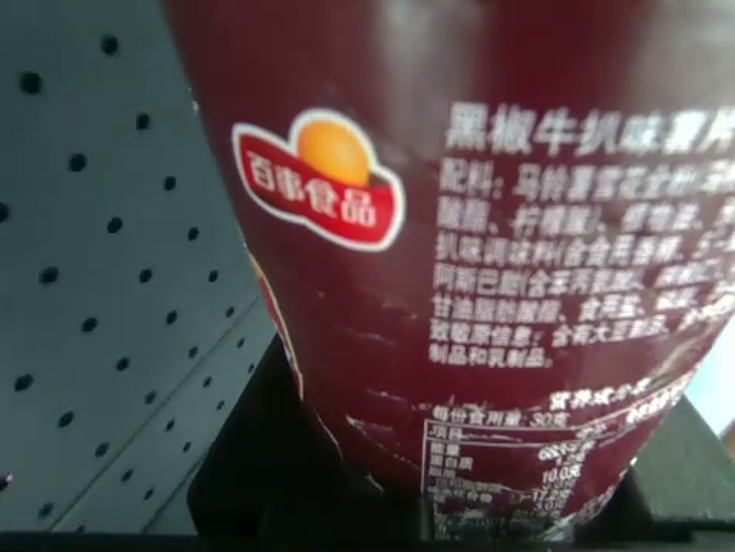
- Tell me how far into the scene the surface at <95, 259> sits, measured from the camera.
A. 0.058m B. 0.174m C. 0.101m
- B. 0.174m
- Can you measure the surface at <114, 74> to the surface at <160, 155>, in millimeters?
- 31mm
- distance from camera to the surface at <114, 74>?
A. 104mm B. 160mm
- B. 160mm
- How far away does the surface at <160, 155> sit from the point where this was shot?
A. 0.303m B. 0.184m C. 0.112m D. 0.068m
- B. 0.184m
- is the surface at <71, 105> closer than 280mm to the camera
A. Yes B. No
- A. Yes
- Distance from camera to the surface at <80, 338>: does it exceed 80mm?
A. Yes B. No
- A. Yes
